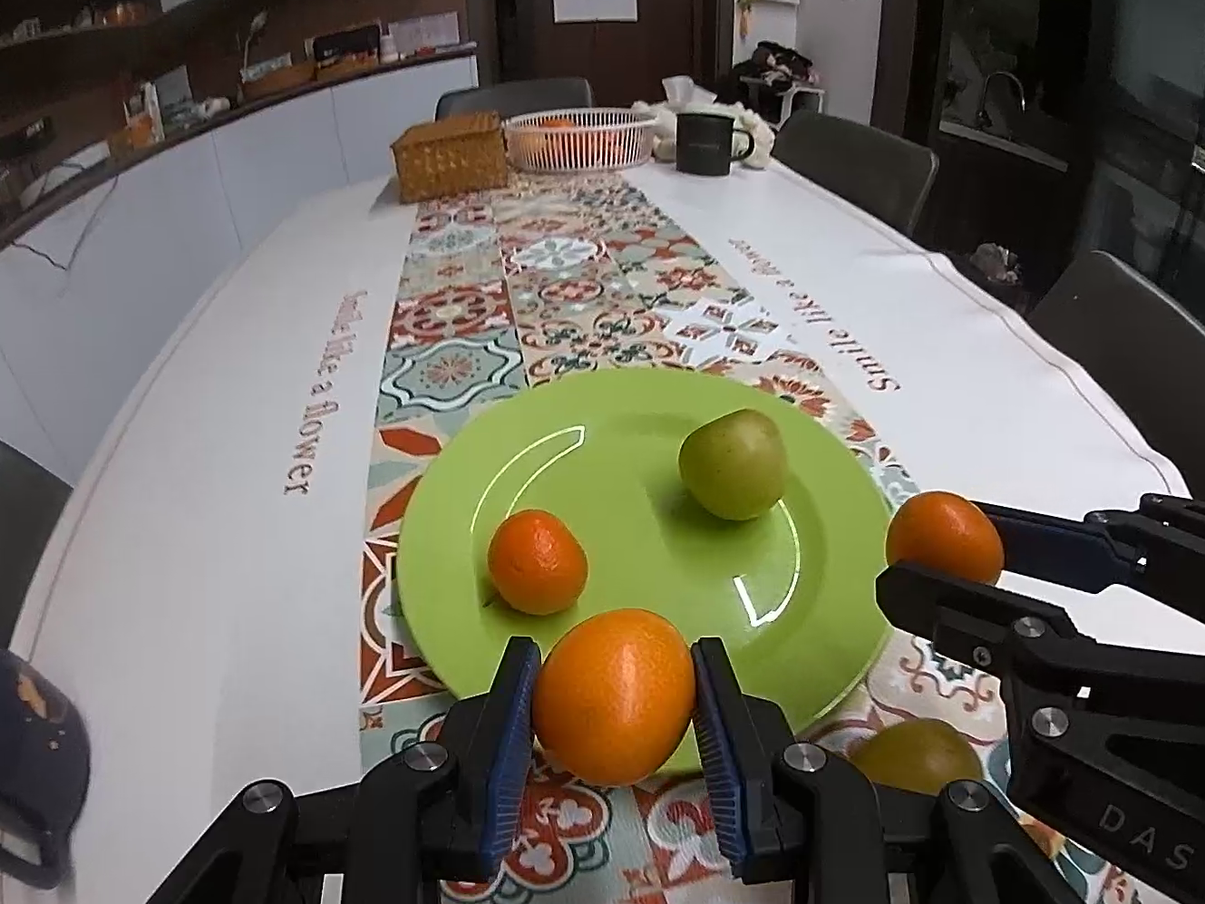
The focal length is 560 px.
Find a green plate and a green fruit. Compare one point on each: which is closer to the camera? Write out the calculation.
Green plate: pixel (646, 439), depth ≈ 29.2 cm
Green fruit: pixel (730, 476), depth ≈ 22.9 cm
Compare the depths: 22.9 < 29.2
Closer: green fruit
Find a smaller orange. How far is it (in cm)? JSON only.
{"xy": [944, 535], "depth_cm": 12.6}
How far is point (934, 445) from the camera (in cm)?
30.1
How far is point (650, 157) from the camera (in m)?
0.795
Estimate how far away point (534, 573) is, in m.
0.201
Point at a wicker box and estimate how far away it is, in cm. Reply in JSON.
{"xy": [451, 154], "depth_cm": 63.4}
